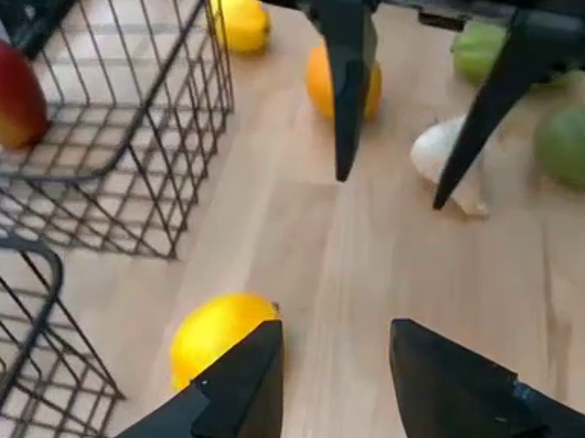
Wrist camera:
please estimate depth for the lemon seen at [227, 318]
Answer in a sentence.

It's roughly 10.6 inches from the lens.

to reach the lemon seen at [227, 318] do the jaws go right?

No.

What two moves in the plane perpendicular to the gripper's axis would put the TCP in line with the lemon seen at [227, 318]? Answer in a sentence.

The gripper should go 1.8 inches to the left and 2.5 inches down.

